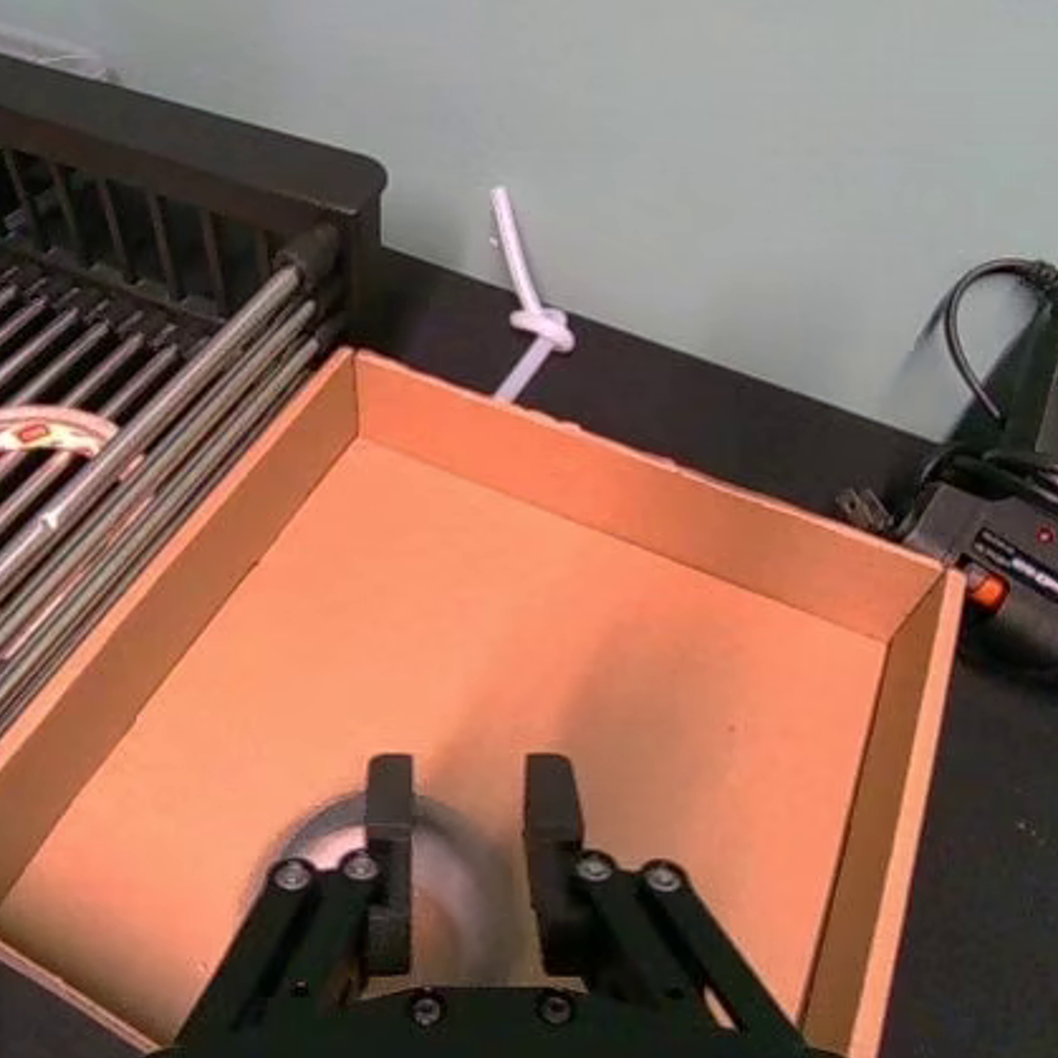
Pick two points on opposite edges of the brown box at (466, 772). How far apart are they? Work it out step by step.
Physical span: about 19.9 cm
Opposite edges: (90, 639), (899, 926)
Apparent span = sqrt((899 - 90)^2 + (926 - 639)^2) = 858 px
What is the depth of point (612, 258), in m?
0.388
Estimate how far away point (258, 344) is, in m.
0.296
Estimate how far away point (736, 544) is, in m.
0.302
